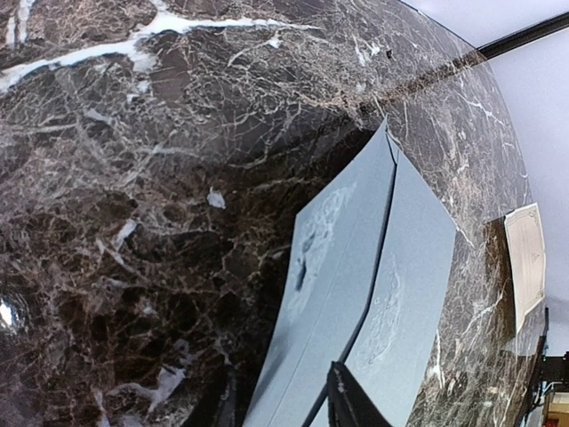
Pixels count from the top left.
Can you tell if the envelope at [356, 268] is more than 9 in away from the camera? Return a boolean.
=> False
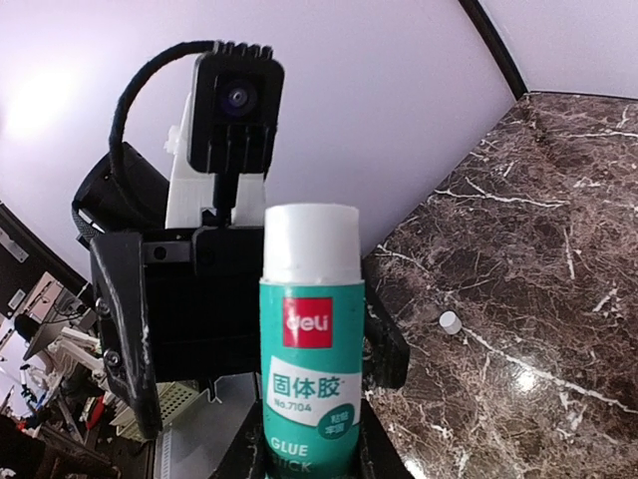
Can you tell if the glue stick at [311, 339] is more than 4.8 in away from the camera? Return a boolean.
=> False
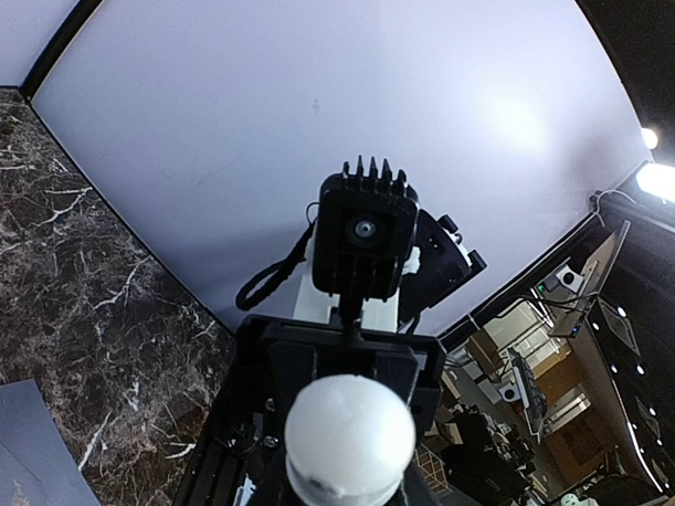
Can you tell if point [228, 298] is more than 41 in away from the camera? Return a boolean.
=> False
